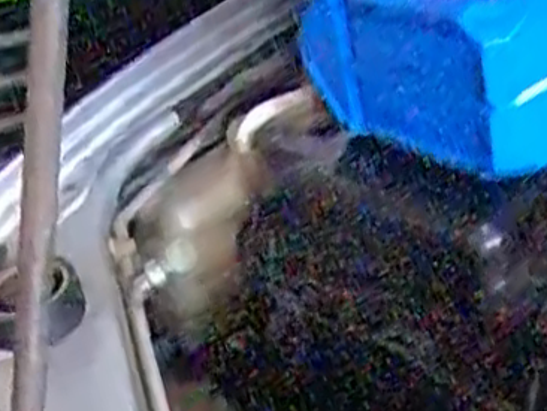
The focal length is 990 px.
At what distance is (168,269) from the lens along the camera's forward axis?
521mm

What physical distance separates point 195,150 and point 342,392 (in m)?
0.200

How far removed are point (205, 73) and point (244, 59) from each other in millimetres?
36

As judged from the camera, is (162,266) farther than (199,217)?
No

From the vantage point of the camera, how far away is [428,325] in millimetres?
536

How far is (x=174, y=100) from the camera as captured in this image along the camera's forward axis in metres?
0.641

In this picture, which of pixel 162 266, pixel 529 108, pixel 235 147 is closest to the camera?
pixel 529 108

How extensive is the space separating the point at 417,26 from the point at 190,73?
17.2cm

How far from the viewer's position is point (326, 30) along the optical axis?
1.771 feet

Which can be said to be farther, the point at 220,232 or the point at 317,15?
the point at 220,232

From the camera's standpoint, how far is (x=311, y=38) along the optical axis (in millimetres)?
545

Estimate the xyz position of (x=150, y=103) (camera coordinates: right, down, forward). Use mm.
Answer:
(-79, -65, 636)

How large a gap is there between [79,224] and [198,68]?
0.475 ft

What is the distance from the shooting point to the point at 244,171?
2.086 feet

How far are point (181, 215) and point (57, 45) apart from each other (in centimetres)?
42.8

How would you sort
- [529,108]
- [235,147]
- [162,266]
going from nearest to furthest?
1. [529,108]
2. [162,266]
3. [235,147]

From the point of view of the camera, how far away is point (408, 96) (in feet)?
1.842

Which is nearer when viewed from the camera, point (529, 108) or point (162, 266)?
point (529, 108)

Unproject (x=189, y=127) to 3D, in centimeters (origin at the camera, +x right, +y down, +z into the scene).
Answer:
(-5.5, -5.1, 65.0)

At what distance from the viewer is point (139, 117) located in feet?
2.045

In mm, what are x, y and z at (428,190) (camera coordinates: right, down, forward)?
(85, -8, 542)

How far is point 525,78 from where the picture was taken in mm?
462

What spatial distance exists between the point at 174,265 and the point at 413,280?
132mm
